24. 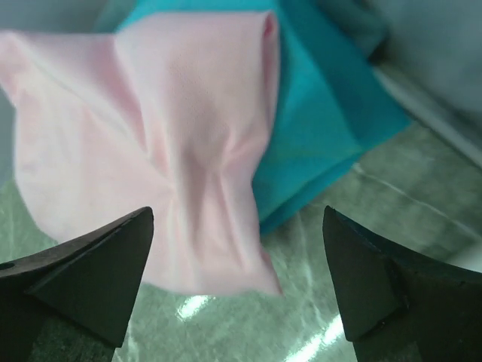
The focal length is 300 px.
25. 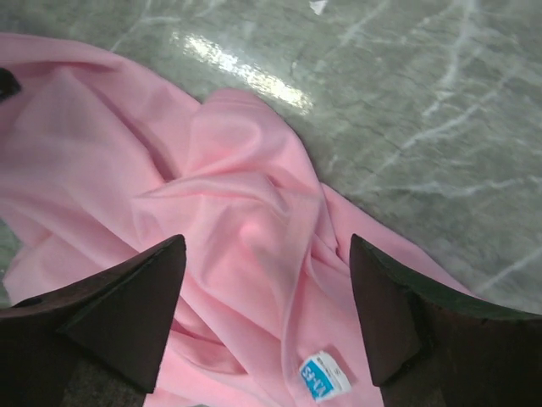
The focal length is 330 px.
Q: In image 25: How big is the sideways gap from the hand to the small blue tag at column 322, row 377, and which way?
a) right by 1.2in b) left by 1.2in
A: a)
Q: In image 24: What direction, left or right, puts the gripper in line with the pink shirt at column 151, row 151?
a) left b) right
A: a)
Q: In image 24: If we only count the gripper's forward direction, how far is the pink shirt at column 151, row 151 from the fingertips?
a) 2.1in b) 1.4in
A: a)
